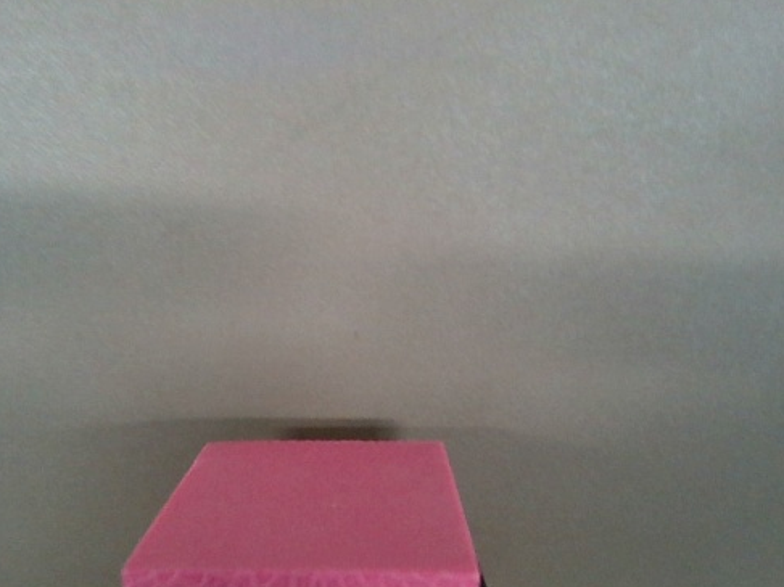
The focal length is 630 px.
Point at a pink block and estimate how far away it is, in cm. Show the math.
Pixel: (303, 579)
Endpoints: (124, 582), (478, 582)
Span in the image = 478 - 124 = 354 px
Physical span ≈ 6.1 cm
Depth = focal length * physical span / span in the image = 630 * 6.1 / 354 = 10.9 cm
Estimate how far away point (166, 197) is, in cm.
16.7
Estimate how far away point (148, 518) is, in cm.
18.9
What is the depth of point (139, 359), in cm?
17.7
